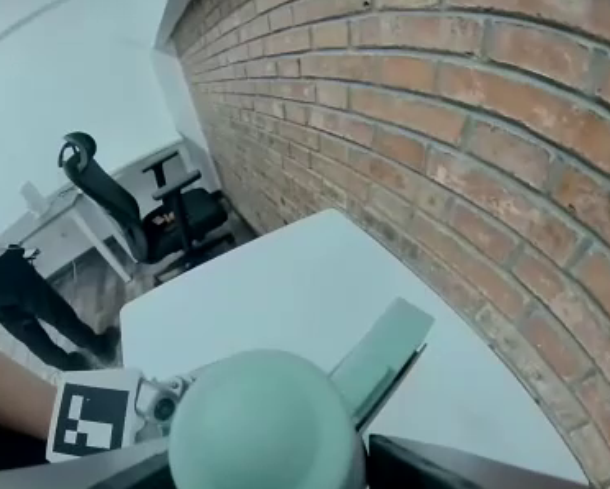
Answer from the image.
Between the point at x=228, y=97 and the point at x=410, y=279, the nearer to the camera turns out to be the point at x=410, y=279.
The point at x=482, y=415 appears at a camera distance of 26cm.
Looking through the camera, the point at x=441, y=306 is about 41cm away.
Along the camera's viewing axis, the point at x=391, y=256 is 51cm out.
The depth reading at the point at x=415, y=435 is 25cm.
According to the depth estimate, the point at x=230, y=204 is 218cm from the camera.
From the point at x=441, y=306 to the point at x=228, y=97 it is 114cm.
